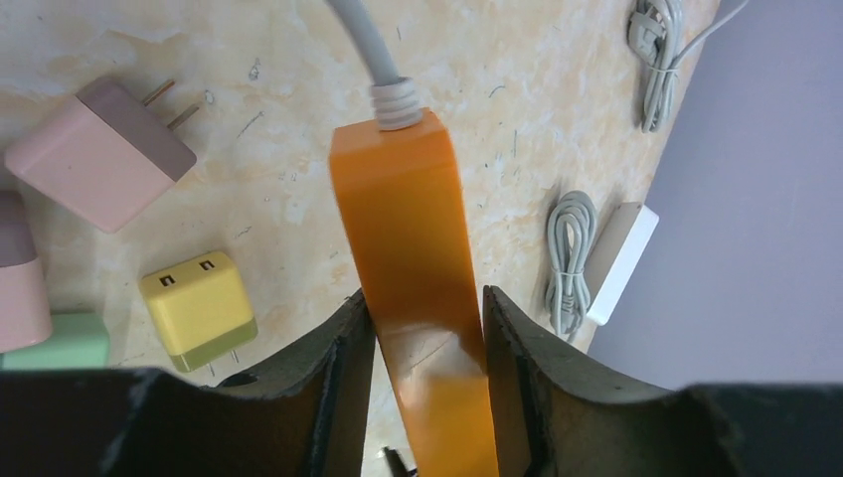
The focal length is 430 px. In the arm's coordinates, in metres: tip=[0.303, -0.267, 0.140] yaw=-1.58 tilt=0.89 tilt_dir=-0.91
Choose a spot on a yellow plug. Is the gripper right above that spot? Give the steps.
Yellow plug: at (194, 292)
Spot straight below the gripper: (269, 214)
Offset right in the image ≈ -0.050 m
Offset up in the image ≈ -0.021 m
Image right, in the arm's axes = (cos(yaw), sin(yaw)) = (cos(-1.58), sin(-1.58)) = (-0.009, -1.000)
Image up, in the arm's axes = (-sin(yaw), cos(yaw)) = (1.000, -0.009)
Move = offset right × image right + offset up × image up = -0.050 × (-0.009, -1.000) + (-0.021) × (1.000, -0.009) = (-0.021, 0.050) m
Target = tip + move = (0.303, -0.267) + (-0.021, 0.050) = (0.282, -0.217) m
Distance to move = √((-0.021)² + 0.050²) = 0.054 m
Lined up (within 0.02 m)? 0.054 ≥ 0.02, so no
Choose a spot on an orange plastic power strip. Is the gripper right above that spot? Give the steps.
Orange plastic power strip: at (394, 168)
Spot straight below the gripper: (269, 214)
Offset right in the image ≈ -0.029 m, ignoring height (the point only appears right of the landing spot because of the viewpoint)
Offset up in the image ≈ 0.051 m
Image right, in the arm's axes = (cos(yaw), sin(yaw)) = (cos(-1.58), sin(-1.58)) = (-0.009, -1.000)
Image up, in the arm's axes = (-sin(yaw), cos(yaw)) = (1.000, -0.009)
Move = offset right × image right + offset up × image up = -0.029 × (-0.009, -1.000) + 0.051 × (1.000, -0.009) = (0.051, 0.029) m
Target = tip + move = (0.303, -0.267) + (0.051, 0.029) = (0.354, -0.238) m
Distance to move = √(0.051² + 0.029²) = 0.059 m
Lined up (within 0.02 m)? 0.059 ≥ 0.02, so no
